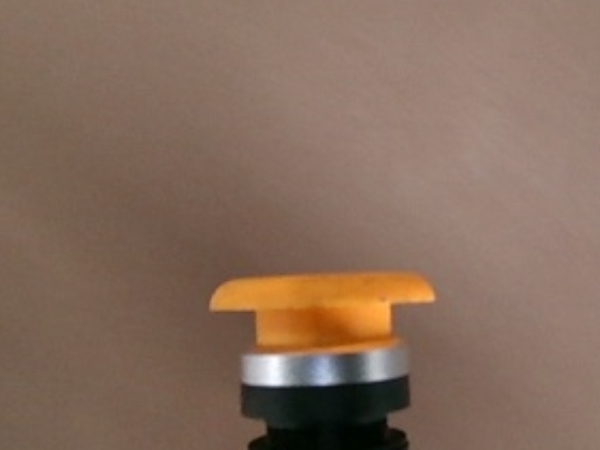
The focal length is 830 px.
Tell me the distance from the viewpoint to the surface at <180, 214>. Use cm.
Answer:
Approx. 35.7 centimeters.
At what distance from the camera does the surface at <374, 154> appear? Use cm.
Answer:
Approx. 34.7 centimeters.
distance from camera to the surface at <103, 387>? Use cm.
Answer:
Approx. 36.6 centimeters.
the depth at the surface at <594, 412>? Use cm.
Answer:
Approx. 34.4 centimeters.
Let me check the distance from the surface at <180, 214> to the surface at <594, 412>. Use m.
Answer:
Approx. 0.197 meters.
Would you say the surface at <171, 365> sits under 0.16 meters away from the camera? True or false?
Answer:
False.
